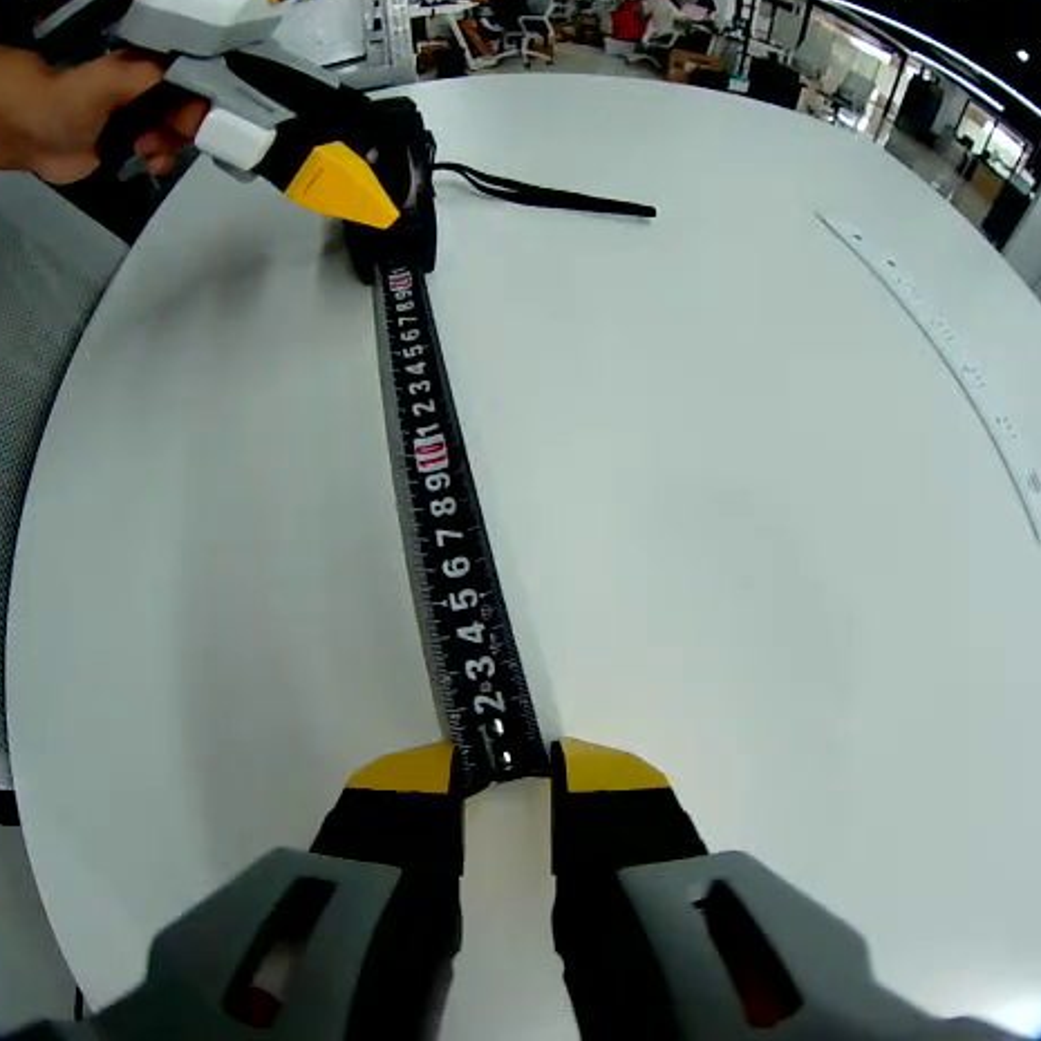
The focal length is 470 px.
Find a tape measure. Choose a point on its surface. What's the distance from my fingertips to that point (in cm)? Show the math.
Where the fingertips would meet: at (525, 735), depth ≈ 12.5 cm
Tape measure: at (471, 654), depth ≈ 11.7 cm
Ahead = object depth − fingertip depth = 11.7 − 12.5 = -0.8 cm
Right of the fingertips ≈ -1.4 cm
Down from the fingertips ≈ -2.7 cm
Total distance = √(ahead² + right² + down²) = √((-0.8)² + (-1.4)² + (-2.7)²) = 3.1 cm
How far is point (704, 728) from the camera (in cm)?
12.9
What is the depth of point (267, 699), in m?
0.13
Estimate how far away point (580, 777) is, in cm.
9.0
